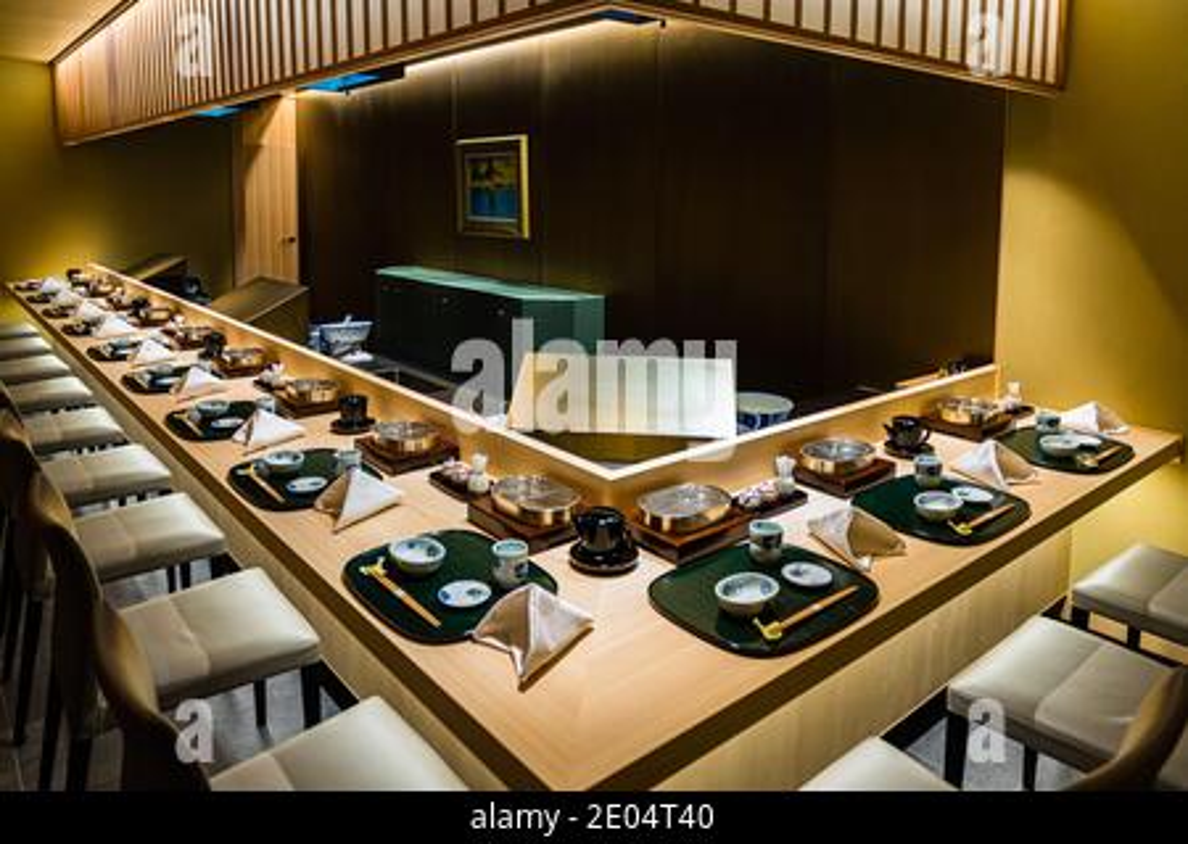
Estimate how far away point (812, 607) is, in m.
1.772
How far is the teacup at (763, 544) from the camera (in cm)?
197.7
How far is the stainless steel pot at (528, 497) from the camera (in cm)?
224.2
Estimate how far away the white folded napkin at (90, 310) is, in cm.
601.2
